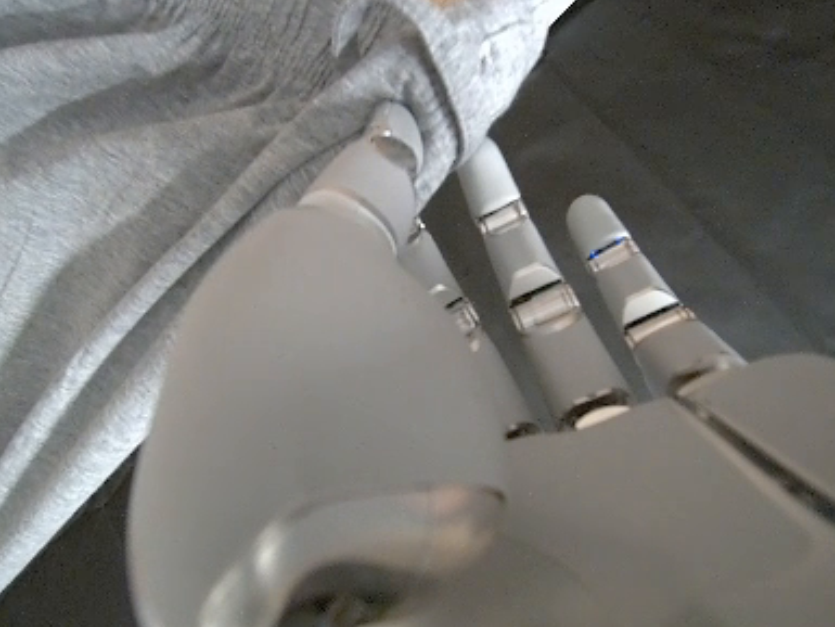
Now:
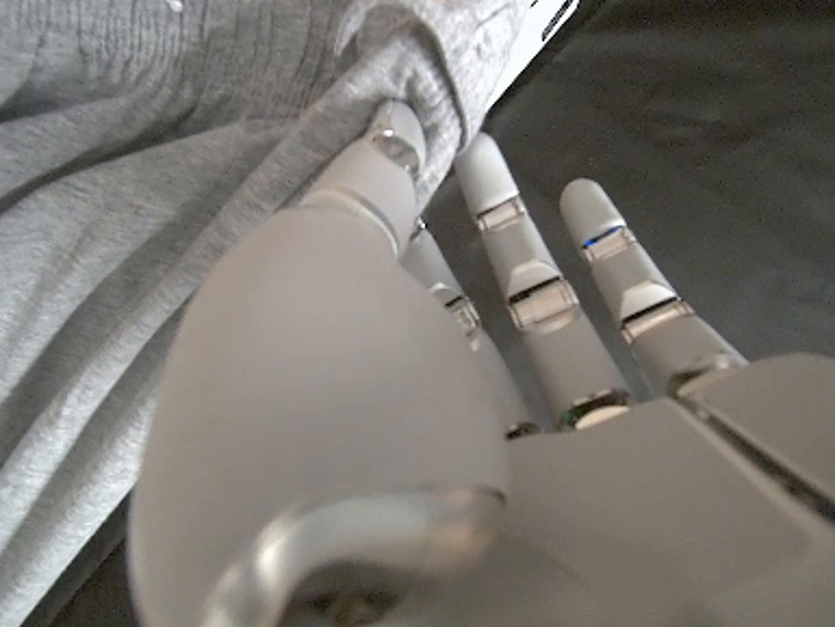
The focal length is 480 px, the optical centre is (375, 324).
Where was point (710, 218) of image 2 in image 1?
[757, 134]
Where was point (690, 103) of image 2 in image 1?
[754, 19]
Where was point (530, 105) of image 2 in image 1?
[589, 23]
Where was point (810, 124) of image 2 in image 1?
out of view
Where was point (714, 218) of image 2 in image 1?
[762, 134]
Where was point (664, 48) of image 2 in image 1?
out of view
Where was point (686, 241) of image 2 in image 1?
[729, 156]
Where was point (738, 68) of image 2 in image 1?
out of view
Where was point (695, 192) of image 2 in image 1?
[745, 108]
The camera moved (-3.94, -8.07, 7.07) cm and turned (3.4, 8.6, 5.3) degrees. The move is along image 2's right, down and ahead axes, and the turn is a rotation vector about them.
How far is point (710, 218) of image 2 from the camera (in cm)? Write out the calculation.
Same point in image 1: (757, 134)
Lens distortion: small, but non-square pixels can throw off triangulation
Depth by eye ≈ 47.3 cm
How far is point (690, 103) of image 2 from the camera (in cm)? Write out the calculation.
Same point in image 1: (754, 19)
Lens distortion: small, but non-square pixels can throw off triangulation
Depth by eye ≈ 49.3 cm
